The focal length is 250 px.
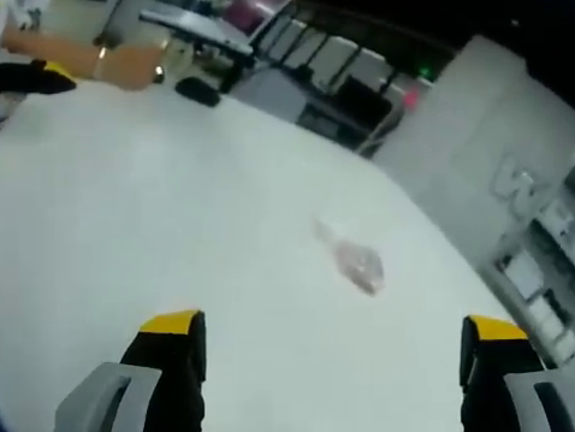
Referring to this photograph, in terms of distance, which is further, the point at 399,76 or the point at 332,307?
the point at 399,76

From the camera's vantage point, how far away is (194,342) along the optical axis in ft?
0.265

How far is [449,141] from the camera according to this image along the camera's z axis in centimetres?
215.1

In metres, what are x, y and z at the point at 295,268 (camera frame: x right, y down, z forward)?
(0.008, 0.058, 0.274)

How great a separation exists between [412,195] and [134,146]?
2.684 m

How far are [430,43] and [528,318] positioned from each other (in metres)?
3.409

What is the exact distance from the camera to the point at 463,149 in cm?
213.9

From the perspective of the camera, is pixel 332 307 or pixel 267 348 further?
pixel 332 307

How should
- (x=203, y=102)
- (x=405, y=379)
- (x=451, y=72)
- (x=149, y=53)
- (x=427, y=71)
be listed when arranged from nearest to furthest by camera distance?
(x=405, y=379), (x=149, y=53), (x=203, y=102), (x=451, y=72), (x=427, y=71)

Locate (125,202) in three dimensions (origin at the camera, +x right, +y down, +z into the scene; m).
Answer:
(-0.152, -0.009, 0.202)

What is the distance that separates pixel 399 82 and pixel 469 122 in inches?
47.58

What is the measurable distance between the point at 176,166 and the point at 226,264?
140mm

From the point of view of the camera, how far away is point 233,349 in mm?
167

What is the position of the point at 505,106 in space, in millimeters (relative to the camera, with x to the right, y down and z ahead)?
(2271, -1153, 1756)

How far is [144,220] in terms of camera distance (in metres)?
0.203

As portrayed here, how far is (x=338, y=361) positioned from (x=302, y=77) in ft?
8.704

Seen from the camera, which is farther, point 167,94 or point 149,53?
point 167,94

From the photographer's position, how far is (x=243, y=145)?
1.421 ft

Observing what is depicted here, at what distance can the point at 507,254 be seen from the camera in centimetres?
175.3

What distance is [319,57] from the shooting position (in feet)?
11.883

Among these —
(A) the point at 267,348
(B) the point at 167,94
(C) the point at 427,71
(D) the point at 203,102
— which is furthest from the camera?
(C) the point at 427,71

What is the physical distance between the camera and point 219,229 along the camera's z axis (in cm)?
25.4

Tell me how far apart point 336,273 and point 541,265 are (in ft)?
8.848
